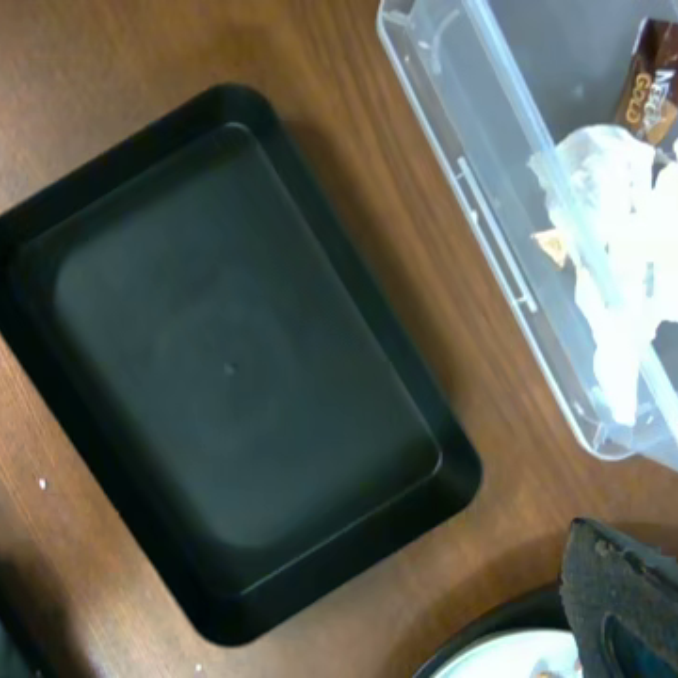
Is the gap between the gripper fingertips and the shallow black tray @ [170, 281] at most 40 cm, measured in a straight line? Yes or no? yes
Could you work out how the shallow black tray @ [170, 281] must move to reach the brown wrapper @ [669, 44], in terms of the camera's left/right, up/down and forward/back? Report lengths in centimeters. right 29.3 cm, up 13.9 cm, back 0.8 cm
